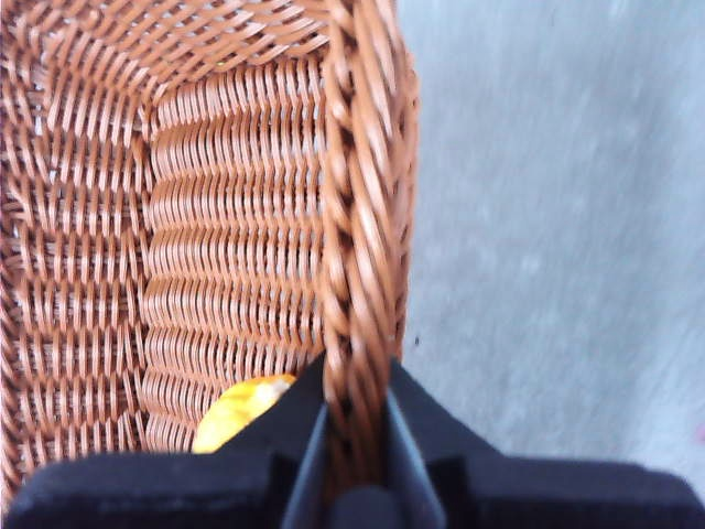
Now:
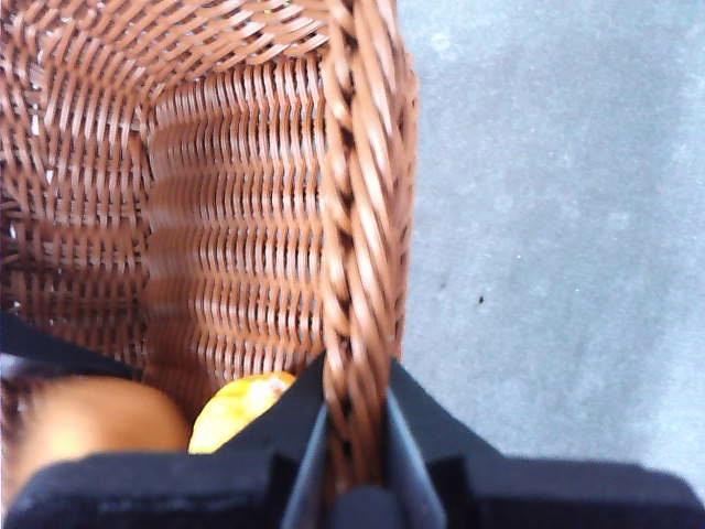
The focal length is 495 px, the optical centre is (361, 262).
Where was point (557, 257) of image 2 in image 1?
[482, 299]
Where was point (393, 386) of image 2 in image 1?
on the gripper
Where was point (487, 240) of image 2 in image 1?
[421, 286]
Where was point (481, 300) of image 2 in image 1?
[418, 341]
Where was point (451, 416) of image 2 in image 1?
on the gripper
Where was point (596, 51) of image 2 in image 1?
[507, 119]
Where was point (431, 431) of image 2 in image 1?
on the gripper
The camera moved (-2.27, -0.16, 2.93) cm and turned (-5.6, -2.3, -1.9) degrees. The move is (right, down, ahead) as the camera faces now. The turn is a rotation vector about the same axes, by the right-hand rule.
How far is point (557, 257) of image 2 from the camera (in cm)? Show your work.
In image 1: (482, 299)
Lens distortion: small
Without the rotation = (482, 299) rotated by (5.6, 2.3, 1.9) degrees = (502, 255)
Shift in x = 502 - 557 = -55 px
Pixels from centre = 502 - 361 = 141 px
Depth = (focal length * move right - pixels from centre * move ahead) / shift = (495 * (-2.27) - 141 * 2.93) / (-55) = (-1123.65 - 413.13) / (-55) = -1536.78 / (-55) = 27.9 cm
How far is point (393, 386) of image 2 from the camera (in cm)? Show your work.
In image 1: it moves with the camera, so can't triangulate
Estimated depth ~ 10.4 cm
